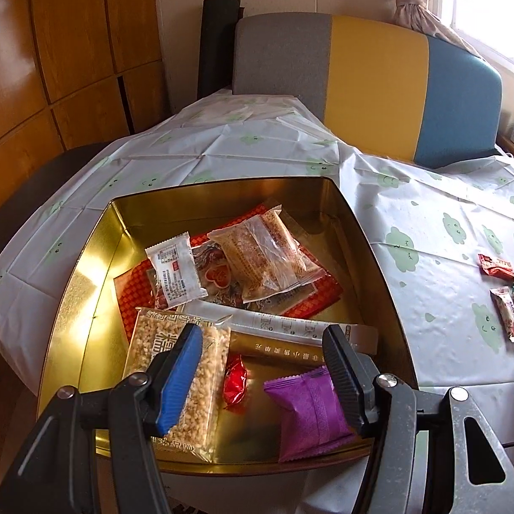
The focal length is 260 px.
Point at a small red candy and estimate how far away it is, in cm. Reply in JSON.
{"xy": [236, 383], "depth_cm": 16.8}
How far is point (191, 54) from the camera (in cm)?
98.9
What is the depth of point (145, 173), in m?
0.414
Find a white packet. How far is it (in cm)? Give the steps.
Pixel: (177, 271)
Endpoints: (156, 277), (195, 265)
Size in the image = sqrt((195 - 156)**2 + (277 - 265)**2) = 41 px
Real size ~ 3.8 cm
Depth = focal length * real size / size in the image = 260 * 3.8 / 41 = 24.1 cm
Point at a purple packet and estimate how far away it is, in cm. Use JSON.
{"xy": [310, 413], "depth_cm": 14.1}
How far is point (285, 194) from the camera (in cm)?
29.9
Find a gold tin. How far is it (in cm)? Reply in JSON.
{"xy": [69, 303], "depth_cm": 19.1}
